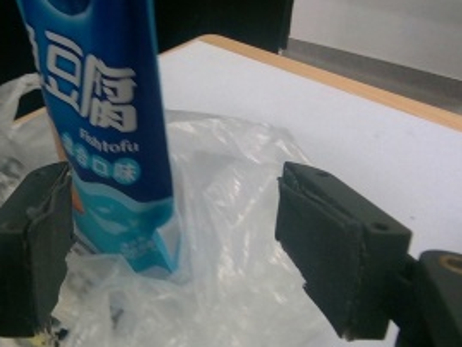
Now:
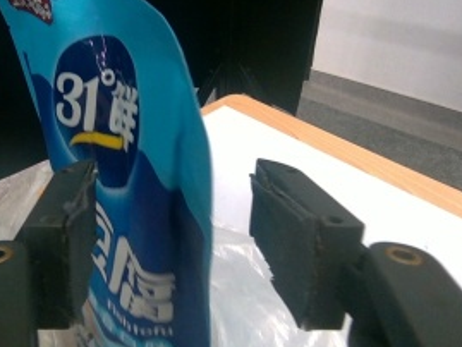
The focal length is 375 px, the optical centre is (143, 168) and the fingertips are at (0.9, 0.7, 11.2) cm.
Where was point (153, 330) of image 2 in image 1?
[121, 147]
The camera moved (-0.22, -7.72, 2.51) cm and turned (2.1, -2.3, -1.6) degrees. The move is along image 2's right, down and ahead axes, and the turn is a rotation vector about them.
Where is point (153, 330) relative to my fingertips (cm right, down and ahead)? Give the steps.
Same point in image 1: (121, 147)
Lens distortion: small
With the camera's turn undone = (121, 147) rotated by (-2.1, 2.3, 1.6) degrees = (136, 160)
Disparity in y = 160 − 330 = -170 px
Pixels from centre = 160 − 168 = -8 px
Depth = (focal length × move down − pixels from centre × move ahead) / disparity = (375 × (-7.72) − (-8) × 2.51) / (-170) = (-2895 − (-20.08)) / (-170) = -2874.92 / (-170) = 16.9 cm
Right of the camera = (x − centre x) × depth / focal length = (153 − 143) × 16.9 / 375 = 0.5 cm
Down from the camera = (y − centre y) × depth / focal length = (330 − 168) × 16.9 / 375 = 7.3 cm
From the fingertips = (right, down, depth) − fingertips = (0.5, 7.3, 16.9) − (0.9, 0.7, 11.2) = (-0.4, 6.6, 5.7) cm
Would the fingertips close on that exact spot? no
